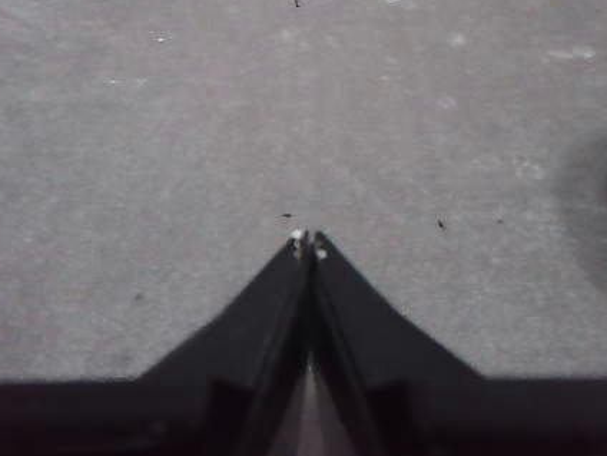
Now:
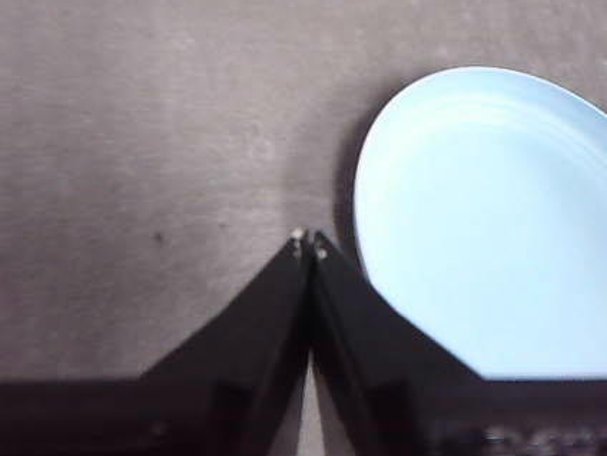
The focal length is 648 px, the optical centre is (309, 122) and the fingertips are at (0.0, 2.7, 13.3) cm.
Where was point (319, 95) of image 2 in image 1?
[582, 137]
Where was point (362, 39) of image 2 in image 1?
out of view
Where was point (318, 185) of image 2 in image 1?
[594, 200]
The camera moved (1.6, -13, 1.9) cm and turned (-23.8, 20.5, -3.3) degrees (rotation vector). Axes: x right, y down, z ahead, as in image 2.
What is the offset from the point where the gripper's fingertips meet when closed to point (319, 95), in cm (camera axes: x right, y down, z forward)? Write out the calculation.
Match in image 1: (582, 137)
Lens distortion: small
Without the rotation = (582, 137) rotated by (23.8, -20.5, 3.3) degrees = (349, -129)
Parallax in y = -129 - 95 = -224 px
Pixels from centre = -129 - 122 = -251 px
Depth = (focal length · move down - pixels from centre · move ahead) / parallax = (648 · (-13) - (-251) · 1.9) / (-224) = (-8424 - (-476.9)) / (-224) = -7947.1 / (-224) = 35.5 cm
Right of the camera = (x - centre x) · depth / focal length = (319 - 309) · 35.5 / 648 = 0.5 cm
Down from the camera = (y - centre y) · depth / focal length = (95 - 122) · 35.5 / 648 = -1.5 cm
Offset = (right, down, depth) - fingertips = (0.5, -1.5, 35.5) - (0.0, 2.7, 13.3) = (0.5, -4.2, 22.2) cm
Would the fingertips close on that exact spot? no
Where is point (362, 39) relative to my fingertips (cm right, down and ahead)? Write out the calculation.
Match in image 1: out of view, so can't triangulate
Estimated depth ≈ 38.8 cm
Right of the camera = (x - centre x) · depth / focal length = (362 - 309) · 38.8 / 648 = 3.2 cm
Down from the camera = (y - centre y) · depth / focal length = (39 - 122) · 38.8 / 648 = -5.0 cm
Offset = (right, down, depth) - fingertips = (3.2, -5.0, 38.8) - (0.0, 2.7, 13.3) = (3.2, -7.7, 25.5) cm
Would the fingertips close on that exact spot? no
